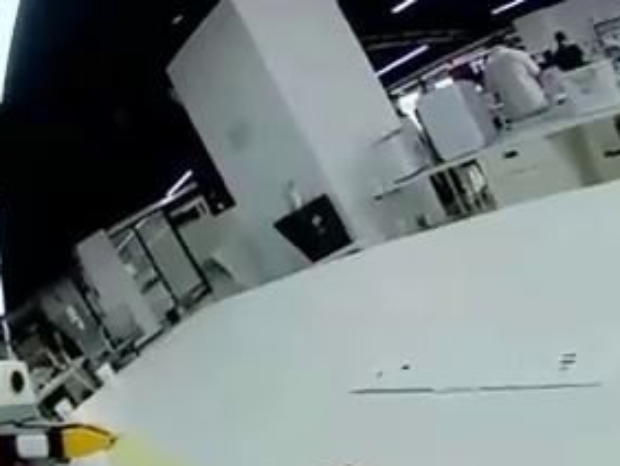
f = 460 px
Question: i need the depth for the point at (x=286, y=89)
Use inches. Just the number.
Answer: 116.7

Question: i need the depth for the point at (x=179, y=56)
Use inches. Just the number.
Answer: 134.7

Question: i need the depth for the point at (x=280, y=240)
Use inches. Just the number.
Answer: 135.0

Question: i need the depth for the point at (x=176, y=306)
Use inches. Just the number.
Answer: 243.3

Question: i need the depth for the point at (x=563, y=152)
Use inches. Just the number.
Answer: 85.2

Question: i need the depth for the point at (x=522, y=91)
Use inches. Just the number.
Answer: 144.5

